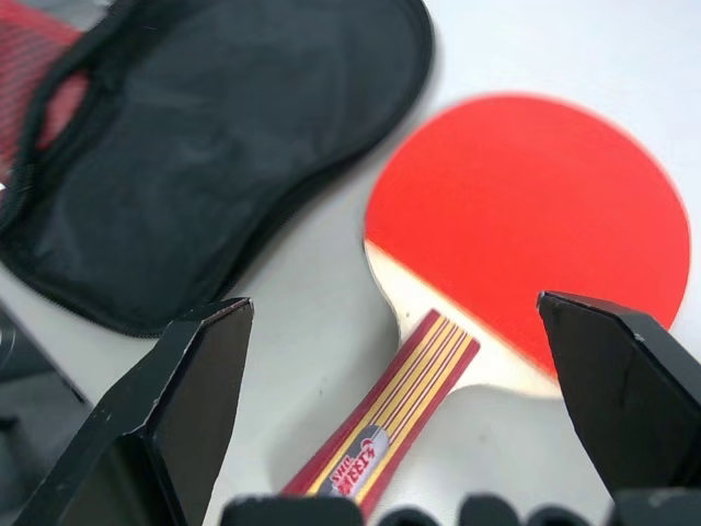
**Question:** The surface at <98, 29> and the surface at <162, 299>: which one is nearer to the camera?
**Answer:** The surface at <162, 299>

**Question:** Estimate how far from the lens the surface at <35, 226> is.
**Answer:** ~20.4 cm

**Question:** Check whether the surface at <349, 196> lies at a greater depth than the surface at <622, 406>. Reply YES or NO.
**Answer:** YES

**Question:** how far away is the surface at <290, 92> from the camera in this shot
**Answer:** ~24.0 cm

